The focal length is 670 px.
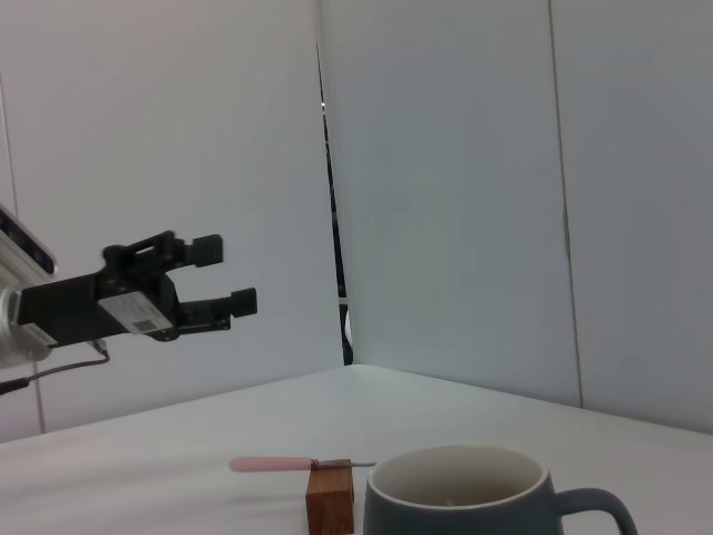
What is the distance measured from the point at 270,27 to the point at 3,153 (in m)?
0.378

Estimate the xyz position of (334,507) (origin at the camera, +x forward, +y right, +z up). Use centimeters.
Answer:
(44.4, -1.9, -15.6)

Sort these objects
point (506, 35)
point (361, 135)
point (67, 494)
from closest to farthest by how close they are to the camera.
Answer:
point (67, 494)
point (506, 35)
point (361, 135)

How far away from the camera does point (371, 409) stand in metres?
0.746

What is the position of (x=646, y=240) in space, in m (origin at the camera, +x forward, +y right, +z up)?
(0.604, 0.251, 0.026)

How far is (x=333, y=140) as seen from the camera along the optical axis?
974 millimetres

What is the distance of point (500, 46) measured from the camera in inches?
27.85

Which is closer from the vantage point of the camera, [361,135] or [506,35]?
[506,35]

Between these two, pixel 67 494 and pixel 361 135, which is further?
pixel 361 135

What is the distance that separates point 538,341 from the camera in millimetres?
723

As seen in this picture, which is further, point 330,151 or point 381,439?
point 330,151

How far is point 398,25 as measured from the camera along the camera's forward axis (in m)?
0.832

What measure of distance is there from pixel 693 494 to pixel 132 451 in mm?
496

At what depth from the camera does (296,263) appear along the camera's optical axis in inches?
37.63

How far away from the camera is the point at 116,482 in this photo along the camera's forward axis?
585mm

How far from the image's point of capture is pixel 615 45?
60.2cm

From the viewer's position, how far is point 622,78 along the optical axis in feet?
1.973

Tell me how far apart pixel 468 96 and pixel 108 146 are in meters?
0.435

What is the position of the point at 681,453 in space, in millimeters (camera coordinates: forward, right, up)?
(544, 253, -147)

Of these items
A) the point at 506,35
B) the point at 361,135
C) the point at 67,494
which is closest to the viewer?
the point at 67,494

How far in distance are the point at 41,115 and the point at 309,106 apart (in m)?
0.345

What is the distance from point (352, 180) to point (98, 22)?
371 millimetres

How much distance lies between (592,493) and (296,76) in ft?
2.515
